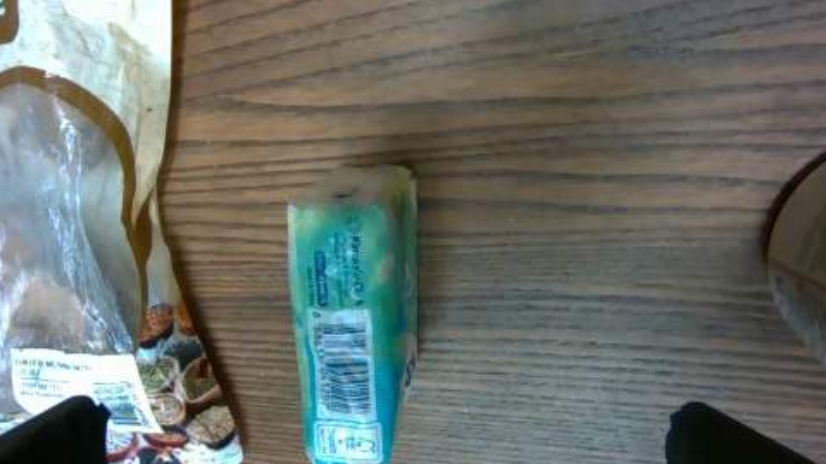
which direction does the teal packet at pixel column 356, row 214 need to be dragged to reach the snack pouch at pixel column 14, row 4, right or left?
left

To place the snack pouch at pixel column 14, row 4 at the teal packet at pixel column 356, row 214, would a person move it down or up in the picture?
down

